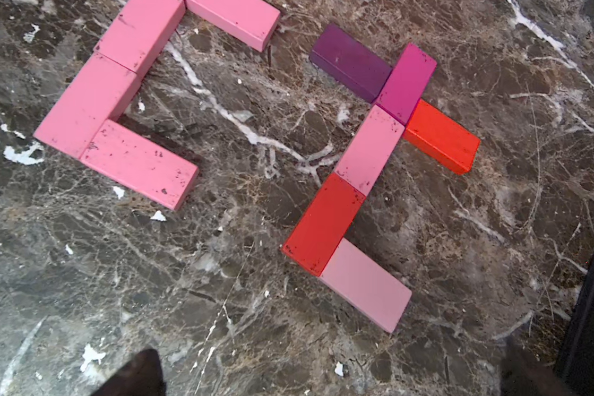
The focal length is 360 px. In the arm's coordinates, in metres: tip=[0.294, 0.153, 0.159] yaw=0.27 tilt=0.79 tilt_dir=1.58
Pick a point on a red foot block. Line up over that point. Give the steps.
Red foot block: pixel (314, 240)
Going straight down, the gripper lands at: (274, 313)
Gap right in the image ≈ 0.022 m
Gap up in the image ≈ 0.044 m
Image right, in the arm's axes = (cos(yaw), sin(yaw)) = (cos(0.27), sin(0.27)) = (0.964, 0.267)
Image up, in the arm's axes = (-sin(yaw), cos(yaw)) = (-0.267, 0.964)
Move = gap right × image right + gap up × image up = 0.022 × (0.964, 0.267) + 0.044 × (-0.267, 0.964) = (0.009, 0.048) m
New position = tip + move = (0.294, 0.153) + (0.009, 0.048) = (0.303, 0.201) m
Length of the move = √(0.009² + 0.048²) = 0.049 m
Lined up before the move (within 0.02 m)? 0.049 ≥ 0.02, so no
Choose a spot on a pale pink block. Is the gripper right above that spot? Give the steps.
Pale pink block: pixel (353, 275)
Going straight down, the gripper lands at: (274, 313)
Gap right in the image ≈ 0.049 m
Gap up in the image ≈ 0.023 m
Image right, in the arm's axes = (cos(yaw), sin(yaw)) = (cos(0.27), sin(0.27)) = (0.964, 0.267)
Image up, in the arm's axes = (-sin(yaw), cos(yaw)) = (-0.267, 0.964)
Move = gap right × image right + gap up × image up = 0.049 × (0.964, 0.267) + 0.023 × (-0.267, 0.964) = (0.041, 0.035) m
New position = tip + move = (0.294, 0.153) + (0.041, 0.035) = (0.335, 0.188) m
Length of the move = √(0.041² + 0.035²) = 0.054 m
Lined up (within 0.02 m)? 0.054 ≥ 0.02, so no
